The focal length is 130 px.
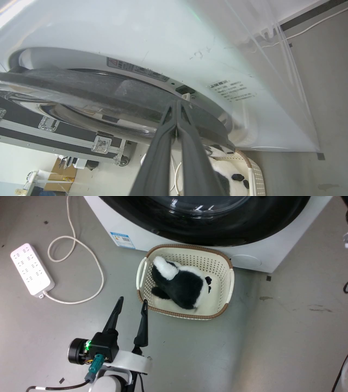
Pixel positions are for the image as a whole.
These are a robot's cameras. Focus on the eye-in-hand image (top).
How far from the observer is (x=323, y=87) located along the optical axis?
1.402 ft

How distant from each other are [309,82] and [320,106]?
3.80 inches

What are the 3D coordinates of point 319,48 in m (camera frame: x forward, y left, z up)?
(0.474, -0.547, 0.179)

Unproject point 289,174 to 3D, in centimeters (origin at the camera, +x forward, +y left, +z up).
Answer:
(41.5, -37.5, -25.1)

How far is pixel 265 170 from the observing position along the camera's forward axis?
465mm

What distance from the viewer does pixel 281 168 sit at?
43.5 cm

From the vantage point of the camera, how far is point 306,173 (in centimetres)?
38.3

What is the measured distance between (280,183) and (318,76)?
15.40 inches

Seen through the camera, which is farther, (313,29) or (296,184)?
(313,29)

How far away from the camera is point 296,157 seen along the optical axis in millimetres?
417

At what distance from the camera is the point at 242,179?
0.427 metres

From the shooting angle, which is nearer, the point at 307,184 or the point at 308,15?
the point at 307,184

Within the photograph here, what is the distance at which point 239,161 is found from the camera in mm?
478

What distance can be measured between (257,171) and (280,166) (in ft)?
0.353

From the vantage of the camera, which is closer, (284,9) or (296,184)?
(296,184)

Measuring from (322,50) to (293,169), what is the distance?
0.441m

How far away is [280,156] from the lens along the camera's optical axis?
0.452 meters
